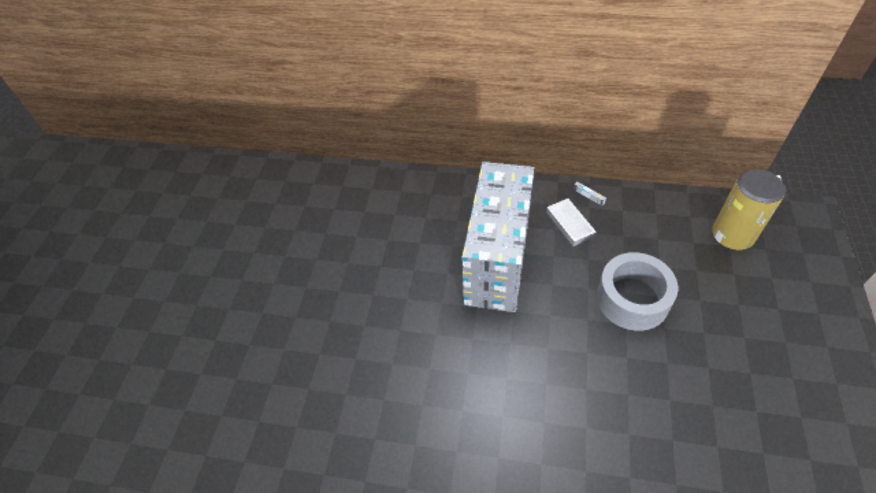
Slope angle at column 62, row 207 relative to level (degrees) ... 0 deg
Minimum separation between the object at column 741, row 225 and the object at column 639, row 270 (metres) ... 0.130m
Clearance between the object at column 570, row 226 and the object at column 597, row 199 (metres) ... 0.033m
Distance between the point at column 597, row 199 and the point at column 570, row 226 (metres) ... 0.075m
